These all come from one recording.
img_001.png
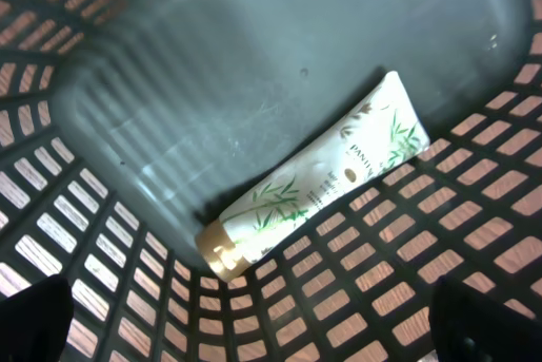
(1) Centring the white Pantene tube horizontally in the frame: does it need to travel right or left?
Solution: left
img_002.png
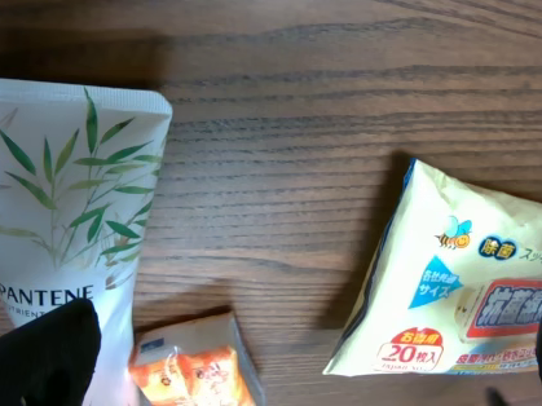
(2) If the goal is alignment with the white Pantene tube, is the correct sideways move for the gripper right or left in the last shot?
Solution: left
